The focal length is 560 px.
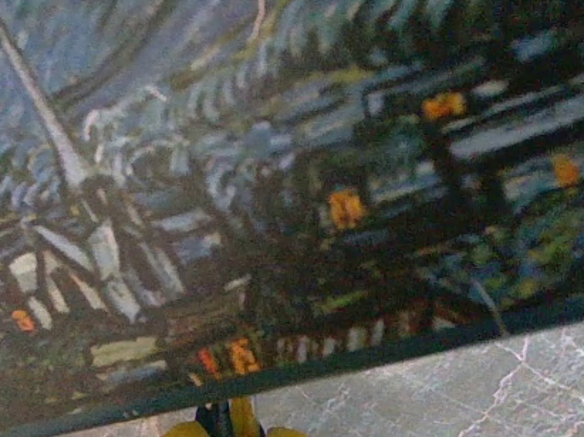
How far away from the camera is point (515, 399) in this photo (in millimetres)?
126

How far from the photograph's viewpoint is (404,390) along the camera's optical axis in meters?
0.132

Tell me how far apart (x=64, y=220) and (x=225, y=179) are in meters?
0.017

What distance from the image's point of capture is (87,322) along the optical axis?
2.42 inches

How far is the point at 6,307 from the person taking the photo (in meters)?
0.059

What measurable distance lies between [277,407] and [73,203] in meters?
0.104

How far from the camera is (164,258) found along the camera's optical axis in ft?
0.198

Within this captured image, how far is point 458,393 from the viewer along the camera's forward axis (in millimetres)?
129

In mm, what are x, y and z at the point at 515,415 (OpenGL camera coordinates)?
(51, -45, -127)

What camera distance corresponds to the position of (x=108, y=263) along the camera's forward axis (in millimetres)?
60

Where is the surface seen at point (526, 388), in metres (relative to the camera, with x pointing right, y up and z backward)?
(0.052, -0.038, -0.124)

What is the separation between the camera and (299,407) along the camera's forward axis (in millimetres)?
142

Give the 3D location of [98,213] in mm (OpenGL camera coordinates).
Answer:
(-20, 1, -57)

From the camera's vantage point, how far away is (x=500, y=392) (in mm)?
126
